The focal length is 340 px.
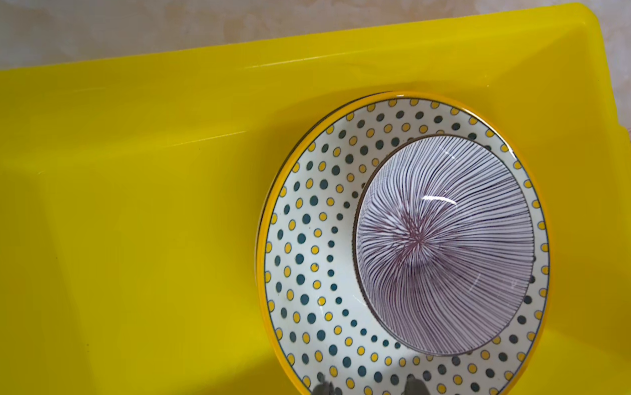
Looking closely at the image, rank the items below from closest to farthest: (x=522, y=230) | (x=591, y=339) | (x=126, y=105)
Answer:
(x=126, y=105) < (x=522, y=230) < (x=591, y=339)

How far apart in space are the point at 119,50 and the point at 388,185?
19.1 cm

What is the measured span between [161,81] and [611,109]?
262 mm

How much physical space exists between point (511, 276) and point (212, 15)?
0.260 m

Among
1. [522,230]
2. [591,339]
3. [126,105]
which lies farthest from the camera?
[591,339]

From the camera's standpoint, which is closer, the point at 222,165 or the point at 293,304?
the point at 293,304

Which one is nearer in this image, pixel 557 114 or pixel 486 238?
pixel 486 238

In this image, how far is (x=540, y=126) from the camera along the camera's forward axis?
0.241m

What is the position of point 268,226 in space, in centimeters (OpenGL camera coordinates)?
(-2.5, -1.6, -19.3)

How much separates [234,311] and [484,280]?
0.555ft

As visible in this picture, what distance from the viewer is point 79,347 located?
22.3 centimetres

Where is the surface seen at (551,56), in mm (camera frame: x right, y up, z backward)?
(171, 95, -225)

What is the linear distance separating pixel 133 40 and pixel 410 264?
0.225m

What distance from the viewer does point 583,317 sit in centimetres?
22.8

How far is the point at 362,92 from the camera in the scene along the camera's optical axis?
0.713 ft

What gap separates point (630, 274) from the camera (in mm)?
196

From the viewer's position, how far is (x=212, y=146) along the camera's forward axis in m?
0.243

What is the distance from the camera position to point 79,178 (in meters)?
0.229

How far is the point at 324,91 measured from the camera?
206 mm

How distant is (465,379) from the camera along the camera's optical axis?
21.9 centimetres

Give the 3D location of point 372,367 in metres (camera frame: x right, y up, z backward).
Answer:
(0.039, -0.106, -0.216)

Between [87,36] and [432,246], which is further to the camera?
[87,36]

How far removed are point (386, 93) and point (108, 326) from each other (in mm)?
221
